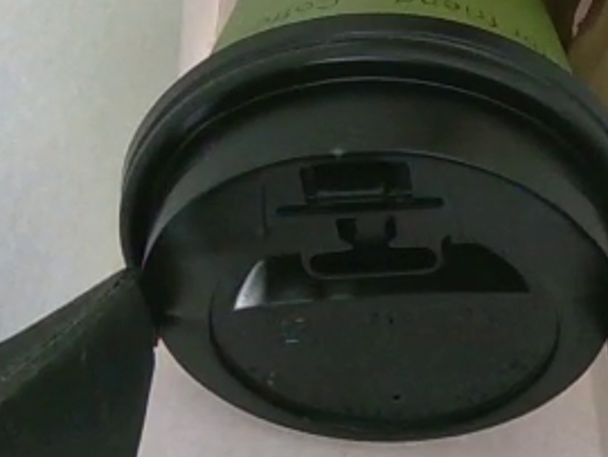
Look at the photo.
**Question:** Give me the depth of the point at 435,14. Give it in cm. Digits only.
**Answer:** 13.7

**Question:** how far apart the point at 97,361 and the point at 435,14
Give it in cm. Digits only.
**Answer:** 7.2

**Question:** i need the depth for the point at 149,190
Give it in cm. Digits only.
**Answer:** 14.3

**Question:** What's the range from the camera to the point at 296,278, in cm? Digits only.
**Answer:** 14.2

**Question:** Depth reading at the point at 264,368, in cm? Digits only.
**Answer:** 15.2

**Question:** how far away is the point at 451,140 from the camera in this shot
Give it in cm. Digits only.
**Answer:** 12.6

